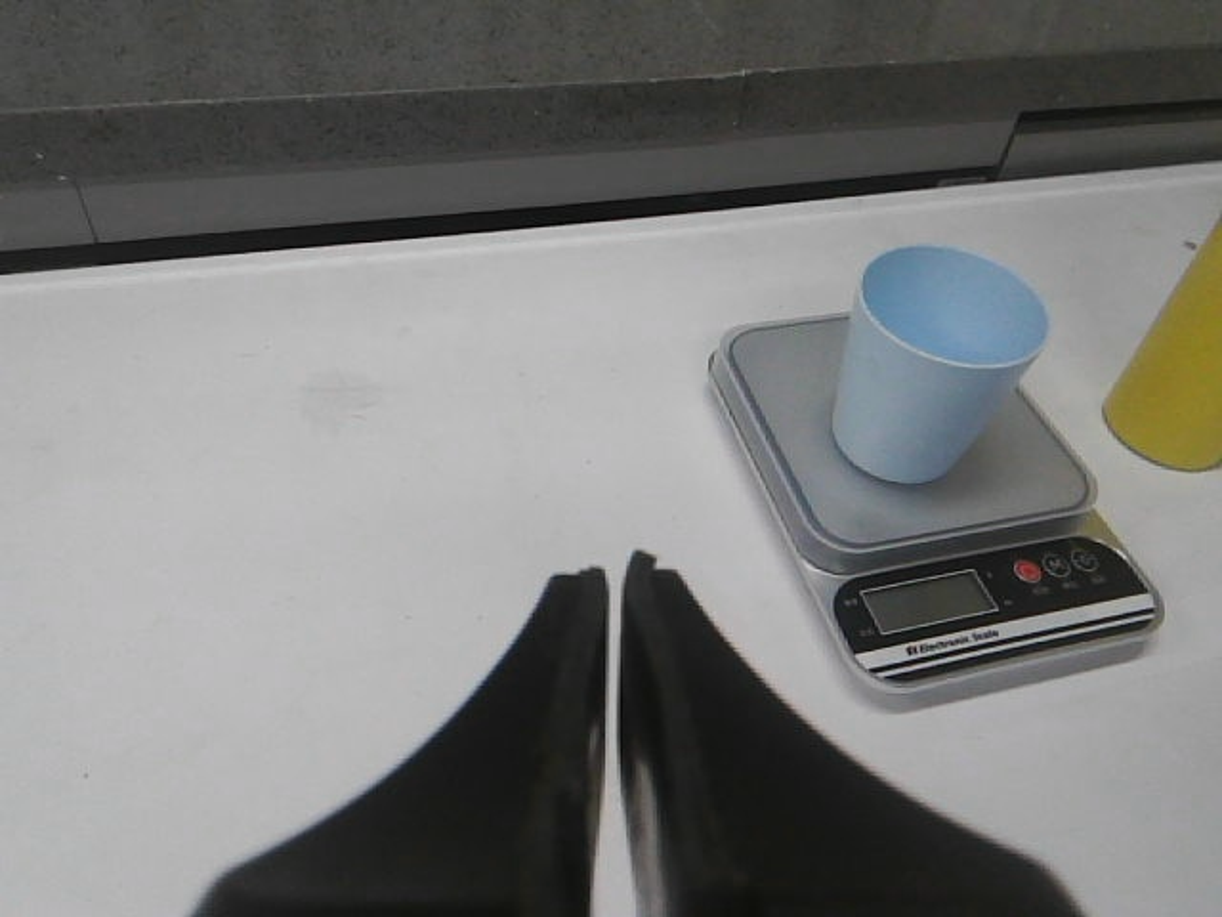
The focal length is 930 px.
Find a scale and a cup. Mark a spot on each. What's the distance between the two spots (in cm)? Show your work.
Scale: pixel (986, 572), depth ≈ 40.4 cm
Cup: pixel (948, 329), depth ≈ 41.3 cm
Offset in the image plane ≈ 10.6 cm
Depth offset = 41.3 - 40.4 = 0.9 cm
Total distance = √(offset in the image plane² + depth offset²) = √(10.6² + 0.9²) = 10.6 cm
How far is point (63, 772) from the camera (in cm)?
33.7
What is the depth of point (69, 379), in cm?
47.4
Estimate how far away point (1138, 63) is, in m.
0.623
